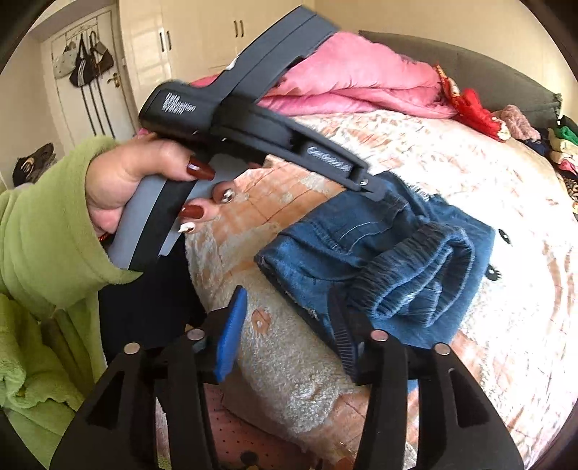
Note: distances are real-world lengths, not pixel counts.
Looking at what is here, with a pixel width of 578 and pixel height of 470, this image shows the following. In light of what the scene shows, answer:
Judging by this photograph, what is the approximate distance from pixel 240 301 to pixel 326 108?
71.7 centimetres

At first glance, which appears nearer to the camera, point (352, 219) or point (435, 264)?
point (435, 264)

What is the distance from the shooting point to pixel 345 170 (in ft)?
0.368

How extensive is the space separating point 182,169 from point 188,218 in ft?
0.126

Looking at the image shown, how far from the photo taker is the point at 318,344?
0.176m

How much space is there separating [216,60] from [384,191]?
238.4cm

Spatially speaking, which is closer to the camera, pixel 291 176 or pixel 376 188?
pixel 376 188

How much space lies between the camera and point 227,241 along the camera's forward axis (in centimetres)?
27.2

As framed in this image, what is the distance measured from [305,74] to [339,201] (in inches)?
18.21

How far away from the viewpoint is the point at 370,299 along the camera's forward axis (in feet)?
0.461

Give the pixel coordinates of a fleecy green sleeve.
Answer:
(47, 231)

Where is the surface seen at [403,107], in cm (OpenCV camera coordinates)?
(43.6, -48.2, 64.1)

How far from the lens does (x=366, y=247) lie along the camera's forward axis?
179 millimetres

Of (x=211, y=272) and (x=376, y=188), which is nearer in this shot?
(x=376, y=188)

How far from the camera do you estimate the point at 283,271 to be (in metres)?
0.181

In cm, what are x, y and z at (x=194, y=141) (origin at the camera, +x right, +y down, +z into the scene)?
(-4.8, -5.0, 10.0)

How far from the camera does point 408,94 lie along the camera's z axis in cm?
66.3

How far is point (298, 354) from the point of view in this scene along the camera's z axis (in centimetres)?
17.8
